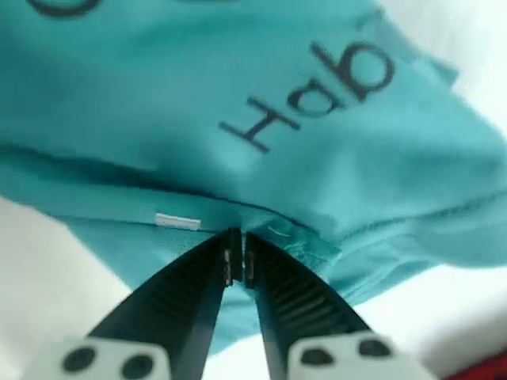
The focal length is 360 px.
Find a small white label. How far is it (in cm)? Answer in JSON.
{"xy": [177, 222], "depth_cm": 14.5}
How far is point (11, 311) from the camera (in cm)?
19.4
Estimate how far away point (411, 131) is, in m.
0.121
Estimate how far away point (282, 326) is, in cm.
8.7
